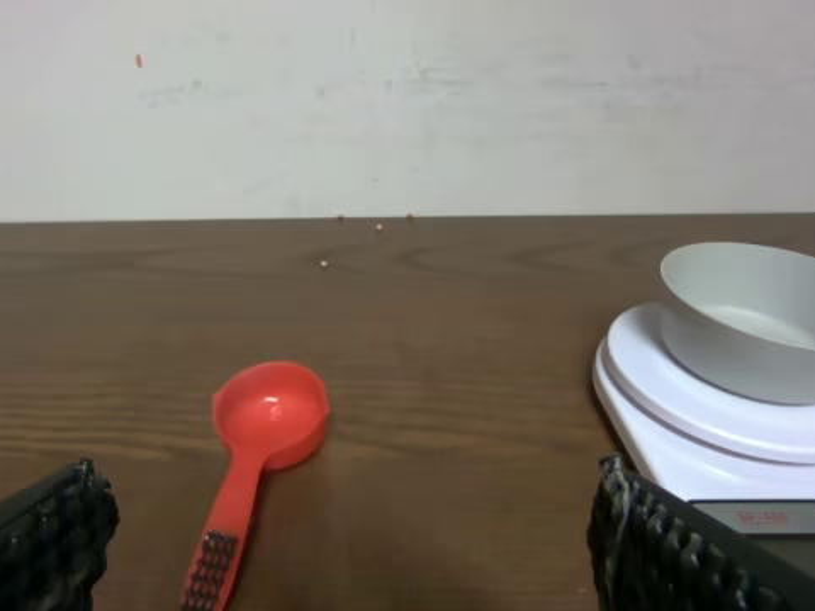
**Counting everything to the gripper's right as seen by the camera, is the red scoop at (x=257, y=445) one of the things counted?
A) no B) yes**
A

**Rotate the picture 90 degrees clockwise: which edge, top or bottom, is the empty white bowl at (x=770, y=319) now closer to?
A) bottom B) top**
A

**Which side of the image centre has room free of the red scoop at (x=257, y=445), right or left?
A) left B) right**
B

**Splitting the image down the middle, would the right piece hold more or less of the white scale at (x=734, y=437) than the left piece?
A) more B) less**
A

